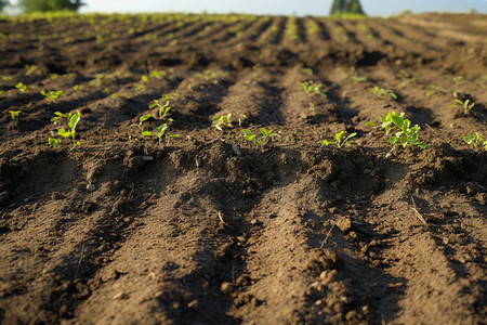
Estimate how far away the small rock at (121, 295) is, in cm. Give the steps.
Edges: (113, 297), (128, 294)
Real span ≈ 9.0 cm
Apparent span = √((128 - 113)² + (297 - 294)²) = 15 px
Focal length ≈ 320 px
Distance from the camera = focal length · real span / apparent span = 320 · 9.0 / 15 = 192.0 cm
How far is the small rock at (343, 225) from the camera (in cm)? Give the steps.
Edges: (335, 224), (351, 224)
Real span ≈ 11.9 cm
Apparent span = 351 - 335 = 16 px
Distance from the camera = focal length · real span / apparent span = 320 · 11.9 / 16 = 238.0 cm
